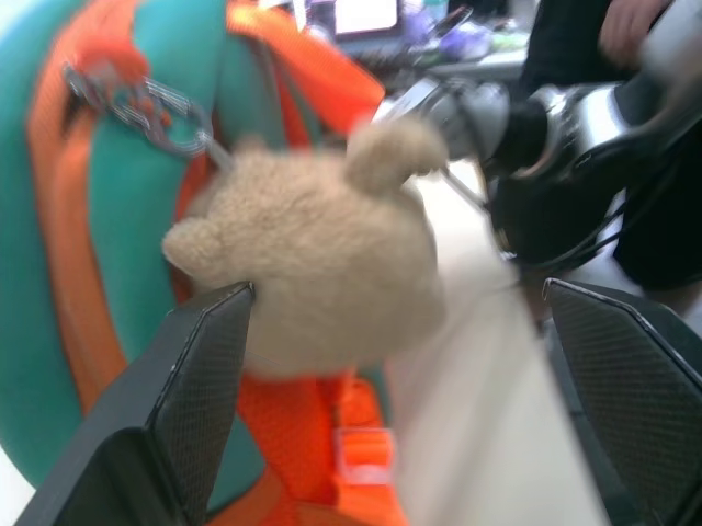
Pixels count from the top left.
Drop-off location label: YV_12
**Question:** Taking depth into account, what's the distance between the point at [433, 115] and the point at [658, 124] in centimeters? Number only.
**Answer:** 15.8

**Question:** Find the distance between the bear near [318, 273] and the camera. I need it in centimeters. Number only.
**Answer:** 11.6

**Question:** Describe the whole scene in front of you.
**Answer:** A fuzzy tan plush toy hangs by a metal clasp against a teal bag with orange straps, just ahead of my two dark gripper fingers. To the right is a pale surface, with part of a grey and black robot arm above it. A person in dark clothing and a blurry, cluttered desk with a screen are in the background.

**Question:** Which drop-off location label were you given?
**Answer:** The label is YV_12.

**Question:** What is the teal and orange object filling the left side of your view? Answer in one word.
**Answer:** Backpack

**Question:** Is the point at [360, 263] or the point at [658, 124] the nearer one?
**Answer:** point at [360, 263]

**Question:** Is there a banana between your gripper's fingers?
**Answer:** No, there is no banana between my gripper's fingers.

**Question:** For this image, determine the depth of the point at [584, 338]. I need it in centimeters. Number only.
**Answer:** 8.8

